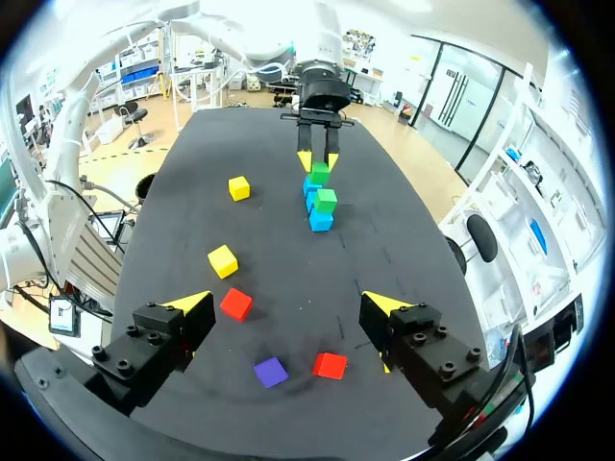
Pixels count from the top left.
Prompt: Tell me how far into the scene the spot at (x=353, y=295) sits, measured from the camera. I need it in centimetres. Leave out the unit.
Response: 28.7

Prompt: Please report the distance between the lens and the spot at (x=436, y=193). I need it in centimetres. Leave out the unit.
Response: 201.5

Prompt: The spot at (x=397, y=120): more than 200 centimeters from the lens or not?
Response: Yes.

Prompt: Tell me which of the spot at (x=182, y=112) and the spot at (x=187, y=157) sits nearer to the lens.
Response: spot at (x=187, y=157)

